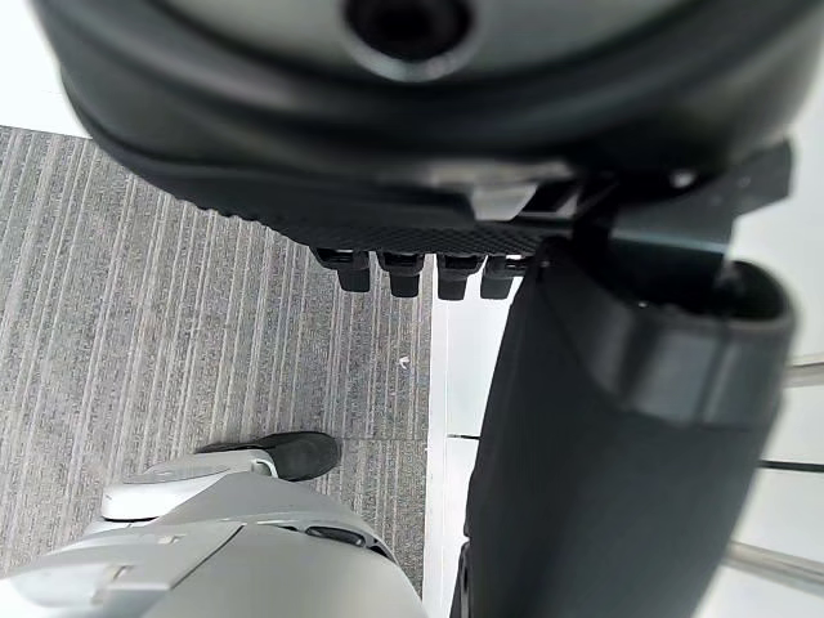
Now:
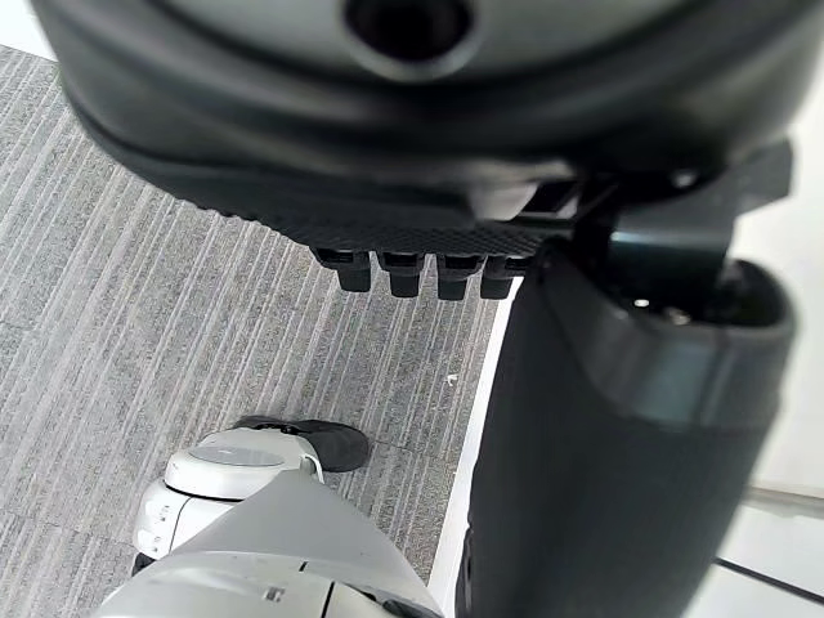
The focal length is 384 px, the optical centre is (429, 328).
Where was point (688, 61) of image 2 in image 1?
on the gripper
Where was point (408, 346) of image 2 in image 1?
[355, 340]
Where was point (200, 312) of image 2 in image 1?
[122, 351]
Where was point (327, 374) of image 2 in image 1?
[277, 385]
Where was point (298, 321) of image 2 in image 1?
[233, 338]
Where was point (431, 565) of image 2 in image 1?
[423, 542]
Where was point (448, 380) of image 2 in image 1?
[401, 363]
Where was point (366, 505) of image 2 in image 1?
[347, 502]
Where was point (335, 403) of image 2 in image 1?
[292, 412]
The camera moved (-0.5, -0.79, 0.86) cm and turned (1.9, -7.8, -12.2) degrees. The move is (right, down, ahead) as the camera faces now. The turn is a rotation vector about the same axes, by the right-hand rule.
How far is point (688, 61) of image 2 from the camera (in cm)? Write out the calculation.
Same point in image 1: it moves with the camera, so can't triangulate
Estimated depth: about 3.9 cm
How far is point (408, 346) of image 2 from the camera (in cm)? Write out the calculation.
Same point in image 1: (355, 340)
Lens distortion: small
With the camera's turn undone = (355, 340) rotated by (-1.9, 7.8, 12.2) degrees = (406, 342)
Parallax in y = 342 - 346 = -4 px, too small to triangulate
Estimated depth: about 62.5 cm
